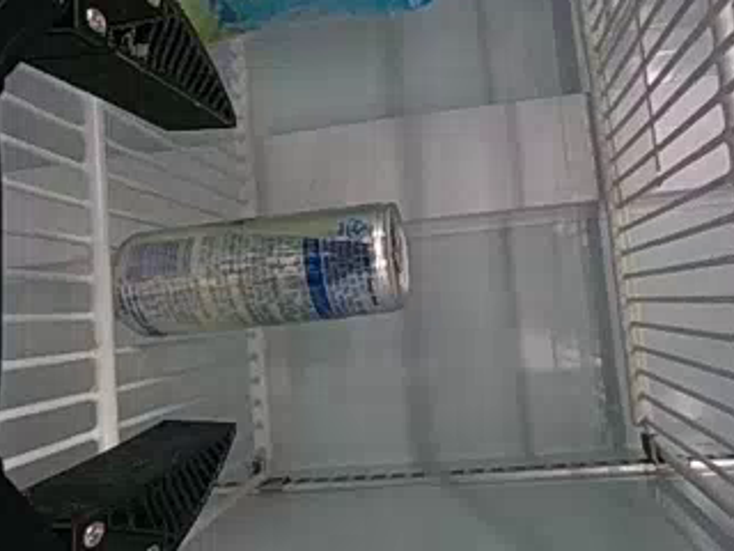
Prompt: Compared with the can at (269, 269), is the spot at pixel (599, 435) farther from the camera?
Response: Yes

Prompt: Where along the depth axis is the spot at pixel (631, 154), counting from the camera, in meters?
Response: Approx. 0.322 m

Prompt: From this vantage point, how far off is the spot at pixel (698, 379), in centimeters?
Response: Approx. 34.3 cm

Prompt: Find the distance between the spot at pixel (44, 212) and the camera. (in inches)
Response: Approx. 17.4 in

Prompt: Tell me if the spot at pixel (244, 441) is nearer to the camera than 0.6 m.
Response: Yes

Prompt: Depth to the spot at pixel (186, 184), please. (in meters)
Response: Approx. 0.365 m

